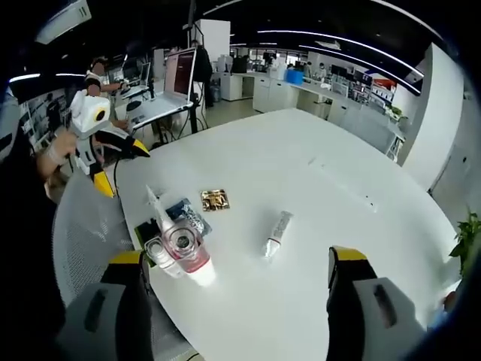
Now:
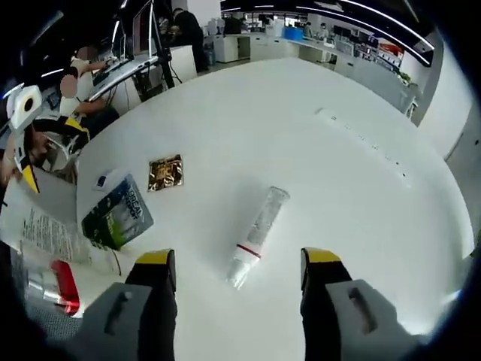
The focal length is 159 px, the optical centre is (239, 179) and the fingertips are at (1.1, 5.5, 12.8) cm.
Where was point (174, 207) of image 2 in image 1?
[225, 221]
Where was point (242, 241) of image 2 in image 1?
[271, 236]
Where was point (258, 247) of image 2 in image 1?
[279, 239]
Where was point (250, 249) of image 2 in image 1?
[276, 239]
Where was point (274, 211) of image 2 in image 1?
[286, 222]
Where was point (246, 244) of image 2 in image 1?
[273, 237]
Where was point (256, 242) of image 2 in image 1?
[278, 236]
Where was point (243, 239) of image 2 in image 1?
[271, 235]
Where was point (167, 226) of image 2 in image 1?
[221, 232]
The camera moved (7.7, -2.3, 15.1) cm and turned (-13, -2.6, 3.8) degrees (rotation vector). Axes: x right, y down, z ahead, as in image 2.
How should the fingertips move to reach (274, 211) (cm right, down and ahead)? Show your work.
Same point in image 1: (286, 222)
Lens distortion: too large to triangulate
Estimated depth ≈ 16.4 cm
Right of the camera = (x − centre x) × depth / focal length = (274 − 239) × 16.4 / 159 = 3.6 cm
Down from the camera = (y − centre y) × depth / focal length = (211 − 179) × 16.4 / 159 = 3.3 cm
From the fingertips = (right, down, depth) − fingertips = (3.6, 3.3, 16.4) − (1.1, 5.5, 12.8) = (2.5, -2.2, 3.6) cm
Would the fingertips close on that exact spot? no
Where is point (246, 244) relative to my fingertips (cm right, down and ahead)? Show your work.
Same point in image 1: (273, 237)
Lens distortion: small
Without the rotation = (273, 237) rotated by (13, 2.6, -3.8) degrees = (281, 197)
Shift in y = 197 − 244 = -47 px
Pixels from centre = 197 − 179 = 18 px
Depth = (focal length × move down − pixels from centre × move ahead) / shift = (159 × (-2.3) − 18 × 15.1) / (-47) = (-365.7 − 271.8) / (-47) = -637.5 / (-47) = 13.6 cm
Right of the camera ≈ 0.6 cm
Down from the camera ≈ 5.9 cm
From the fingertips = (right, down, depth) − fingertips = (0.6, 5.9, 13.6) − (1.1, 5.5, 12.8) = (-0.5, 0.4, 0.8) cm
Would the fingertips close on that exact spot? maybe
